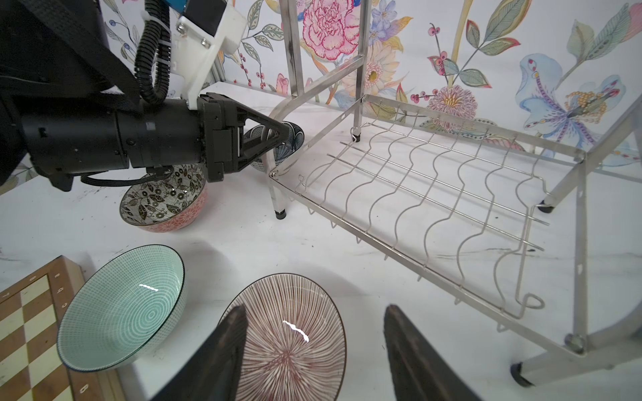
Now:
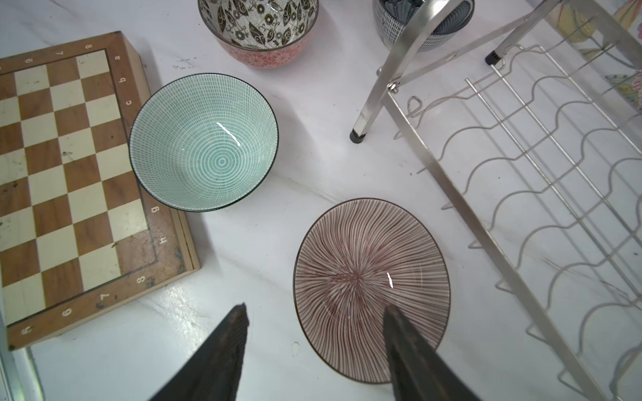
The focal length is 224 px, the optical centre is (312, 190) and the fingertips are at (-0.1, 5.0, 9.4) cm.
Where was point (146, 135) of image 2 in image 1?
[75, 322]
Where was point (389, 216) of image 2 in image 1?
[285, 286]
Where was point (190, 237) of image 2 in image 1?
out of view
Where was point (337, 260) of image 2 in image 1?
[266, 348]
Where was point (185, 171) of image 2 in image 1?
[116, 339]
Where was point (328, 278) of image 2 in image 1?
[260, 370]
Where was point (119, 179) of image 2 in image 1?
[49, 378]
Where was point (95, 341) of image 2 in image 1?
out of view
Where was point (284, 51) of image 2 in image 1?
[186, 211]
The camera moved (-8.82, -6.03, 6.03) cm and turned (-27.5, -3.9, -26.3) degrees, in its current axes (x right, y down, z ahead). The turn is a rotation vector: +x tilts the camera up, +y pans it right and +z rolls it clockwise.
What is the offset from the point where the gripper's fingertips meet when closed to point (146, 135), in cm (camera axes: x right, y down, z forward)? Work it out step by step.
In image 1: (75, 322)
Lens distortion: small
Corrected for the turn = (75, 322) rotated by (27.5, 3.9, 26.3) degrees = (106, 103)
Disparity in x = 106 - 146 = -40 px
Pixels from centre = 106 - 312 = -206 px
Depth = (focal length * move right - pixels from centre * move ahead) / disparity = (224 * (-8.82) - (-206) * 6.03) / (-40) = (-1975.68 - (-1242.18)) / (-40) = -733.5 / (-40) = 18.3 cm
Right of the camera ≈ -13.6 cm
Down from the camera ≈ -4.2 cm
Offset = (right, down, depth) - fingertips = (-13.6, -4.2, 18.3) - (-0.1, 5.0, 9.4) = (-13.5, -9.2, 8.9) cm
Would closing now pinch that exact spot? no
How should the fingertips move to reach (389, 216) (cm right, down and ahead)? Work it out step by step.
In image 1: (285, 286)
Lens distortion: small
Corrected for the turn = (285, 286) rotated by (27.5, 3.9, 26.3) degrees = (288, 160)
Disparity in x = 288 - 389 = -101 px
Pixels from centre = 288 - 312 = -24 px
Depth = (focal length * move right - pixels from centre * move ahead) / disparity = (224 * (-8.82) - (-24) * 6.03) / (-101) = (-1975.68 - (-144.72)) / (-101) = -1830.96 / (-101) = 18.1 cm
Right of the camera = (x - centre x) * depth / focal length = (389 - 312) * 18.1 / 224 = 6.2 cm
Down from the camera = (y - centre y) * depth / focal length = (216 - 190) * 18.1 / 224 = 2.1 cm
Offset = (right, down, depth) - fingertips = (6.2, 2.1, 18.1) - (-0.1, 5.0, 9.4) = (6.3, -2.9, 8.7) cm
Would closing now pinch that exact spot? no
